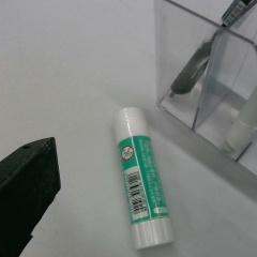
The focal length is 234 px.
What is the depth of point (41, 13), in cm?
28.1
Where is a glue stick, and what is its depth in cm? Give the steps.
Location: (141, 177)
Opposite edges: (124, 180), (158, 173)
Size in the image = √((158 − 124)² + (180 − 173)²) = 35 px
Real size ≈ 2.3 cm
Depth = focal length × real size ÷ size in the image = 234 × 2.3 ÷ 35 = 15.4 cm
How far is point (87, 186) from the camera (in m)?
0.17
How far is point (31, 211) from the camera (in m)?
0.07
